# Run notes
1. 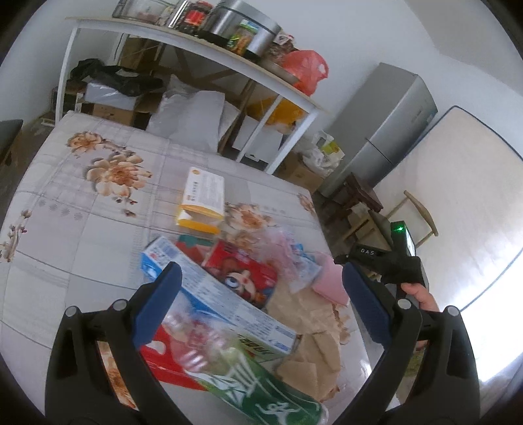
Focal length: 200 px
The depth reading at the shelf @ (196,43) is 424mm.
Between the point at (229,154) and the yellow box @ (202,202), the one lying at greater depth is the point at (229,154).
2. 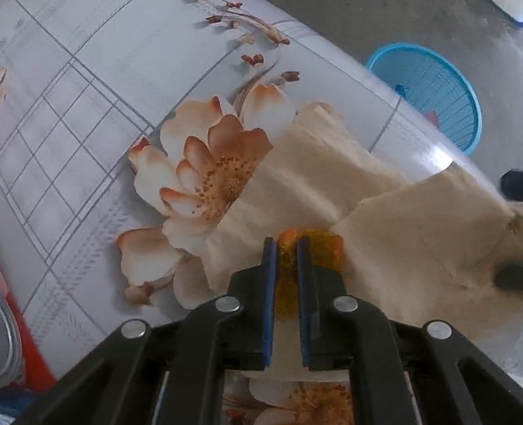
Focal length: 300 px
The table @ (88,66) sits 160mm from the camera.
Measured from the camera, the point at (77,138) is 152mm away.
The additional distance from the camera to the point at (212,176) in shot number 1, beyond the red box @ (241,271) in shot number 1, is 134mm.
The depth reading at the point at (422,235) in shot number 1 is 1199mm.
